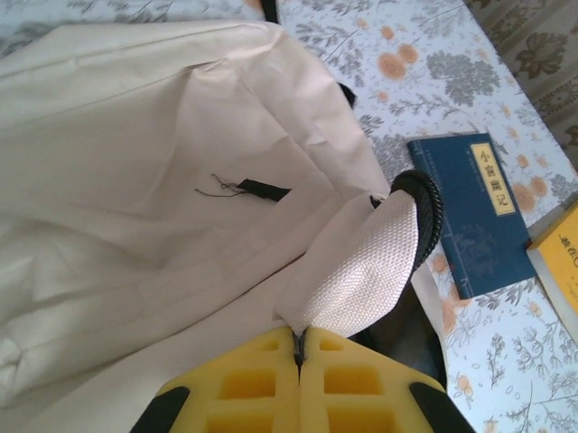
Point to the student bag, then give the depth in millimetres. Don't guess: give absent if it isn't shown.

(135, 162), 293 mm

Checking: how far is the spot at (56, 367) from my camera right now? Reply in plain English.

The estimated depth of the spot at (56, 367) from the camera is 228 mm.

